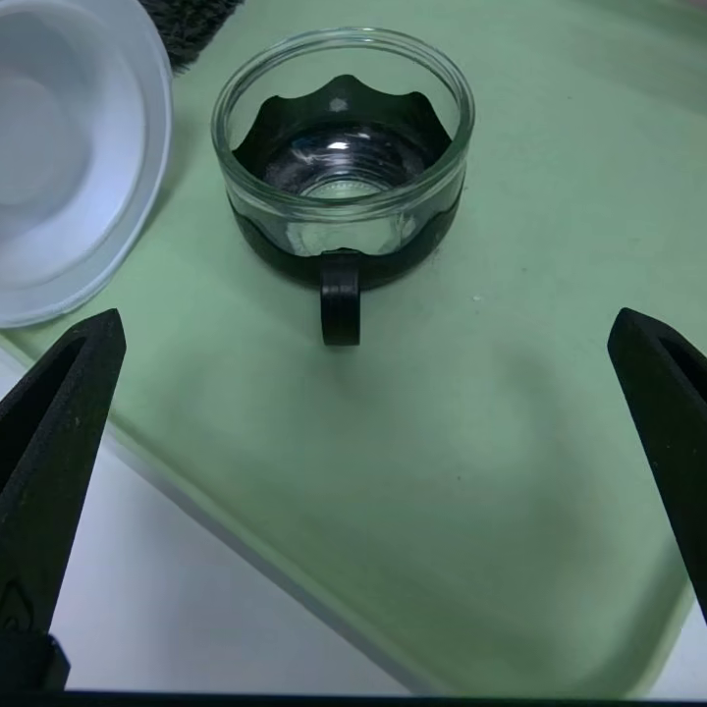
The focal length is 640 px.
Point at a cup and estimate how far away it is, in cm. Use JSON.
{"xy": [346, 106], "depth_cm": 21.9}
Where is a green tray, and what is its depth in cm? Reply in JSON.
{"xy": [415, 462], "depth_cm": 18.6}
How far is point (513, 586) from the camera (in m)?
0.168
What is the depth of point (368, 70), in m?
0.207
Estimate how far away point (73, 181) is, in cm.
21.2
